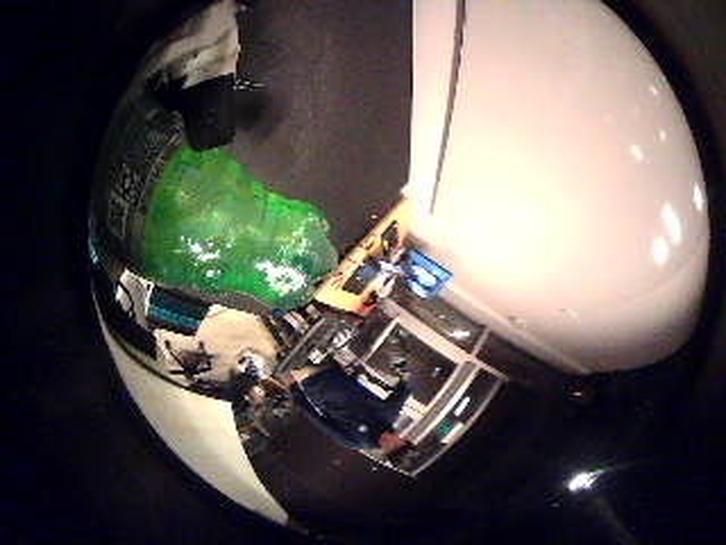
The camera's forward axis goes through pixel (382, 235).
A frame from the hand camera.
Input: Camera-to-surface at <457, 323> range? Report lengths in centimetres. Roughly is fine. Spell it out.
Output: Two hundred fifty-eight centimetres.
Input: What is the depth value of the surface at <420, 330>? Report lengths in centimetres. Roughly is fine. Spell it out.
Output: Two hundred twenty-one centimetres.
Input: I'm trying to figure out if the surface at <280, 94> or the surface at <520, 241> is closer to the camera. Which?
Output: The surface at <280, 94>.
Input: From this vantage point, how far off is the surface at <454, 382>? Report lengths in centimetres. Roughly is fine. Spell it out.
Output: One hundred seventy centimetres.
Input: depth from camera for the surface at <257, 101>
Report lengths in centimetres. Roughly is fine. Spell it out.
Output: Twenty-one centimetres.
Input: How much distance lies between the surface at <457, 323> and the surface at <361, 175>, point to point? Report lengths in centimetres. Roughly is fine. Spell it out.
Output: Two hundred eighty-seven centimetres.
